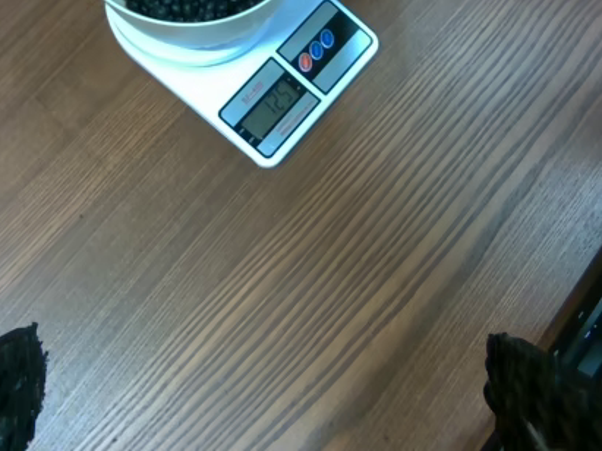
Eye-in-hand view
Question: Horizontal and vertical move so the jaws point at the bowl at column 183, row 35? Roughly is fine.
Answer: 6 centimetres to the left, then 2 centimetres up

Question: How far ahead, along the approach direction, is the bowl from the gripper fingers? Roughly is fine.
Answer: 26 centimetres

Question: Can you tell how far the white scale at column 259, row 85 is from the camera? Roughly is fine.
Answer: 38 centimetres

